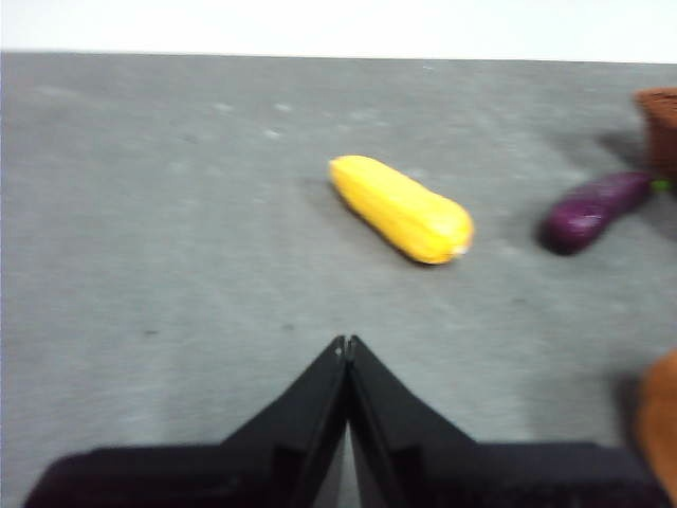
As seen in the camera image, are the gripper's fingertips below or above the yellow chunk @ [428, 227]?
Below.
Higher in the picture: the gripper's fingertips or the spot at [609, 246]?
The spot at [609, 246].
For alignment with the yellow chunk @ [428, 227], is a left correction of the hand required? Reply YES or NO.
NO
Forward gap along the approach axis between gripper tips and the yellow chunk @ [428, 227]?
0.172 m forward.
